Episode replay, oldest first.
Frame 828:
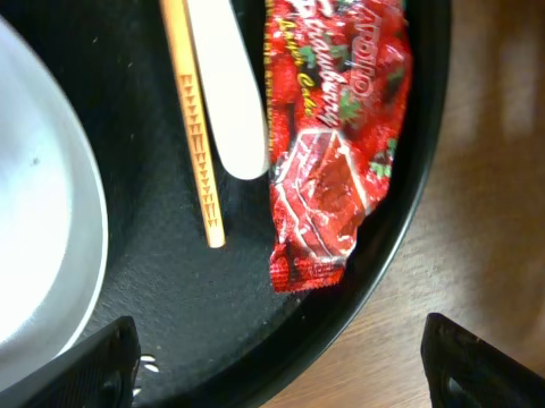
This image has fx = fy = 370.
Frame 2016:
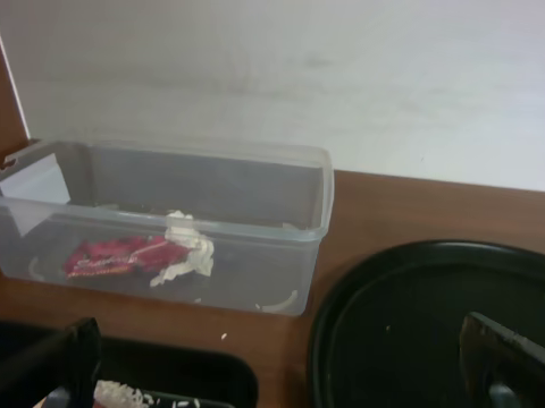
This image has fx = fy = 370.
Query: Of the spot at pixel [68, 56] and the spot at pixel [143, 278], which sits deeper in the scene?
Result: spot at pixel [68, 56]
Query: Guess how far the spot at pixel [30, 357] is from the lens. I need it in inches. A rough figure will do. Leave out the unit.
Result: 3
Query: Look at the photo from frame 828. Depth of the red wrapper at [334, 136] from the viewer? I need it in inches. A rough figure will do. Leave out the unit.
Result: 6
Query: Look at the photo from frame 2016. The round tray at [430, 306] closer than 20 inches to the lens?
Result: Yes
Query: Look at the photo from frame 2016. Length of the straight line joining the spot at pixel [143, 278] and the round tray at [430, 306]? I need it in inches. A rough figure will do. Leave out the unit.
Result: 11
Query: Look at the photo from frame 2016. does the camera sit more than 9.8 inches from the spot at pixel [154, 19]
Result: Yes
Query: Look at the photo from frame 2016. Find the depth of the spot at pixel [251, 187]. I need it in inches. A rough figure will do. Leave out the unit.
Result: 18
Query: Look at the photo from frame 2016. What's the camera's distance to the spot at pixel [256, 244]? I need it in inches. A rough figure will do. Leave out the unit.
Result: 11
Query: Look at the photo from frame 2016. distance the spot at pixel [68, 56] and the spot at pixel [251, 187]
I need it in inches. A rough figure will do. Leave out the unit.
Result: 16
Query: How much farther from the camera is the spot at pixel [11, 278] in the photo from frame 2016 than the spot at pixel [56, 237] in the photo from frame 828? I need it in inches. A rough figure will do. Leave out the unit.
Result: 8
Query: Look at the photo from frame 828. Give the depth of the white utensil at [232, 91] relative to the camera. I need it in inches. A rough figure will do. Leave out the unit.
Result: 6
